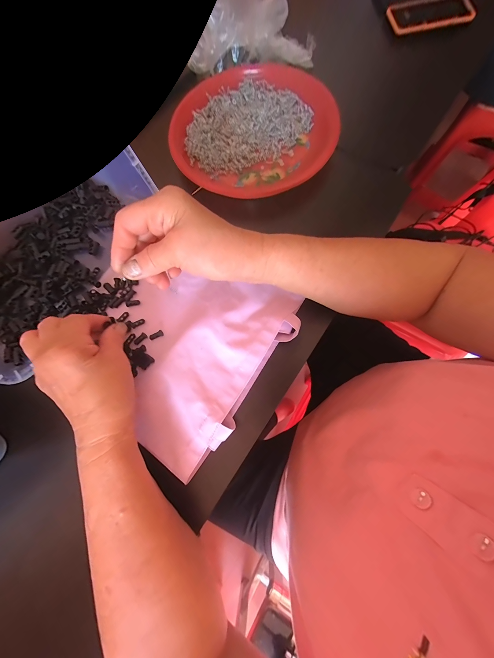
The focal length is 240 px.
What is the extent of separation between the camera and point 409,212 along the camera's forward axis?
1.081 m

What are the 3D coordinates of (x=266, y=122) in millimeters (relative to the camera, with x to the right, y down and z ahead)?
(29, -309, 362)

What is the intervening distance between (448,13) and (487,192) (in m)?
0.421

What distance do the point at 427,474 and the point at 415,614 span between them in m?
0.080

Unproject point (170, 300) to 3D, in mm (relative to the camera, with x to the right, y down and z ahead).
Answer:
(-98, -37, 314)

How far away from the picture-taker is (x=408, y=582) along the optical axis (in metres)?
0.153

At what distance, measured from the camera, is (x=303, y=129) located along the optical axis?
14.25 inches

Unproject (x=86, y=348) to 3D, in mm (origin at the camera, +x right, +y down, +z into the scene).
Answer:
(-139, 17, 211)

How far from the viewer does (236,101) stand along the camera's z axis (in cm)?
38.5

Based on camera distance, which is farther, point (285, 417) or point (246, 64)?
point (285, 417)

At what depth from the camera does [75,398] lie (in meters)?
0.205

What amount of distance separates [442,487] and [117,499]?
246mm

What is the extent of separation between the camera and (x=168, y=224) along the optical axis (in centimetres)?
19.1

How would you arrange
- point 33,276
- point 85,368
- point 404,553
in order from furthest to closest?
point 33,276 → point 85,368 → point 404,553

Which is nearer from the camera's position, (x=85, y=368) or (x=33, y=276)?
(x=85, y=368)

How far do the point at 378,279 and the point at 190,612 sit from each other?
1.075ft

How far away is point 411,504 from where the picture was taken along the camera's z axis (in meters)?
0.180

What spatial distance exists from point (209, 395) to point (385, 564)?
188 millimetres

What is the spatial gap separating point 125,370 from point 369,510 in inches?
9.67

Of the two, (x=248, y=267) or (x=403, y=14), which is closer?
(x=248, y=267)

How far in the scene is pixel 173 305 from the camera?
0.311m

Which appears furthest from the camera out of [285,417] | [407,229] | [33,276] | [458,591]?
[285,417]

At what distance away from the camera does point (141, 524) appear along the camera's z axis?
199 millimetres
